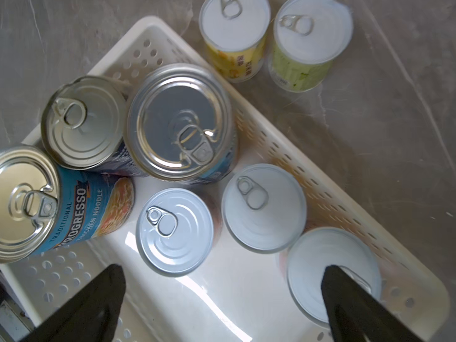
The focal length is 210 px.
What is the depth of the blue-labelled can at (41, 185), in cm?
16.1
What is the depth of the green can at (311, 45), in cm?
20.7
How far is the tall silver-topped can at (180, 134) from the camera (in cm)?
14.8
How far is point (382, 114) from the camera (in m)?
0.249
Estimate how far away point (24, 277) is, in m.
0.196
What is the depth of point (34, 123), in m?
0.296
